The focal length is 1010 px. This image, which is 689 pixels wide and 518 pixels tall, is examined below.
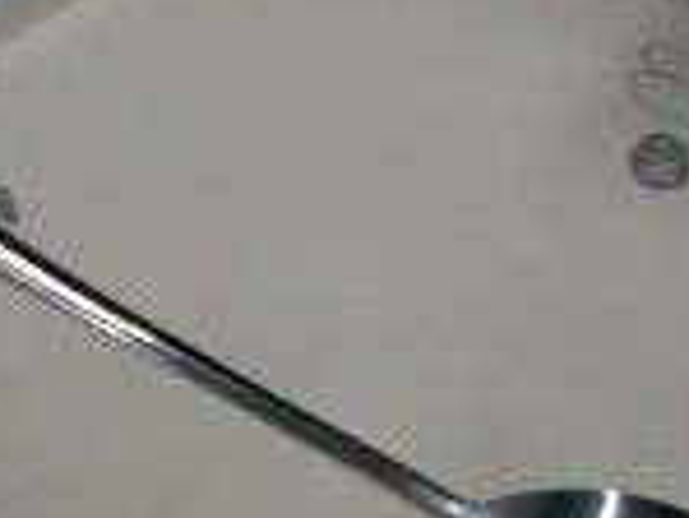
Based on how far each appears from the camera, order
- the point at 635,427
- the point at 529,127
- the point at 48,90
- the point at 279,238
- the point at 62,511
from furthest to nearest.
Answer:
the point at 529,127 > the point at 48,90 > the point at 279,238 > the point at 635,427 > the point at 62,511

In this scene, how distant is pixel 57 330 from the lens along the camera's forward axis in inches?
8.35

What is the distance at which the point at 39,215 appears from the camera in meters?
0.236

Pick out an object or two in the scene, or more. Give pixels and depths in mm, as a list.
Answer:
- spoon (326, 441): 205 mm

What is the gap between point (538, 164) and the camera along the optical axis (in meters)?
0.294

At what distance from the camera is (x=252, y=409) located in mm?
208

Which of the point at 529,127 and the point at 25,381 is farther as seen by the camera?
the point at 529,127

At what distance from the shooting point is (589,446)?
0.725ft

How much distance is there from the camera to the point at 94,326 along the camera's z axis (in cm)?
21.5

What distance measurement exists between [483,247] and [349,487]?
0.284ft

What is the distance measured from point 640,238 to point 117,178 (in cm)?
14.1

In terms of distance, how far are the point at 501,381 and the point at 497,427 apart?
0.014 meters

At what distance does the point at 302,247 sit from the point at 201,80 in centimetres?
7.2

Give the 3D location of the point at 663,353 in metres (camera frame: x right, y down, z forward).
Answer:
(0.077, 0.023, 0.247)

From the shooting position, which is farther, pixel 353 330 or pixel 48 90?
pixel 48 90

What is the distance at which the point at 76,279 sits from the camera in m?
0.223

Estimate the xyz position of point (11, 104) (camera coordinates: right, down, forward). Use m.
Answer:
(-0.089, -0.041, 0.263)

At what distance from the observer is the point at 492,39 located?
0.342 m
